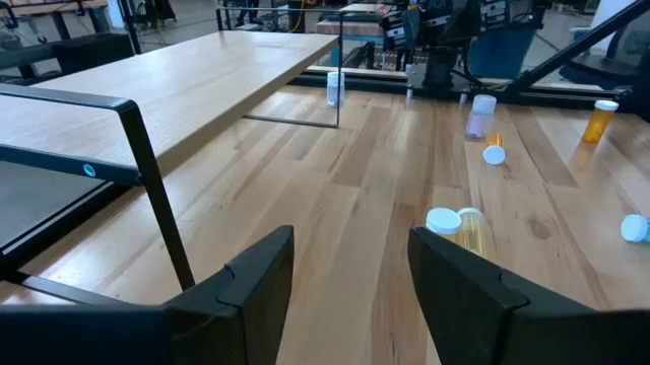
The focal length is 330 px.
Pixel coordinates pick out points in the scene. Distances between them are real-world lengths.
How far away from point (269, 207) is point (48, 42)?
2959 mm

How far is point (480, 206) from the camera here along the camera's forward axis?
1.221ft

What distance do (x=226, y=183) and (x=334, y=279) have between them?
0.20 m

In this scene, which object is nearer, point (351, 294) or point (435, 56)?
point (351, 294)

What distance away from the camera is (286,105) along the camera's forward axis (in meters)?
0.65

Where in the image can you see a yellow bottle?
[465,227]

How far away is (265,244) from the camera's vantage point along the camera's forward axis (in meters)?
0.09

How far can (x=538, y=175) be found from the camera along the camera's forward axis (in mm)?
425

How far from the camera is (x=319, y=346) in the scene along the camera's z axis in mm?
235

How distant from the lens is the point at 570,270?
29.2cm

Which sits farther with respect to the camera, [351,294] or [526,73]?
[526,73]

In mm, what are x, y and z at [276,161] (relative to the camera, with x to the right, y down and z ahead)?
(-70, -33, 459)

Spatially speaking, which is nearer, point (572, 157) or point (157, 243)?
point (157, 243)

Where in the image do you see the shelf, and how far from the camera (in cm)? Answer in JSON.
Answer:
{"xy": [193, 86], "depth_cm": 27.2}

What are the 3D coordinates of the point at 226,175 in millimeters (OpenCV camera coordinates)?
(-130, -12, 428)

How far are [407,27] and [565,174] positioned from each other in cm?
30.4

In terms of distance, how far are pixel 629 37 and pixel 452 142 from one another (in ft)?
1.28

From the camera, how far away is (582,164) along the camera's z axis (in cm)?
44.7

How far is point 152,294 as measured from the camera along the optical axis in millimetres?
272
